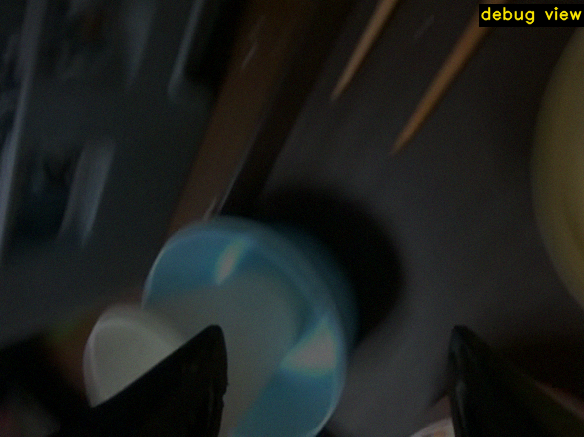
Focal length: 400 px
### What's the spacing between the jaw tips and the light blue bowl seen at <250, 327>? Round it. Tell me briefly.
4 inches, roughly.

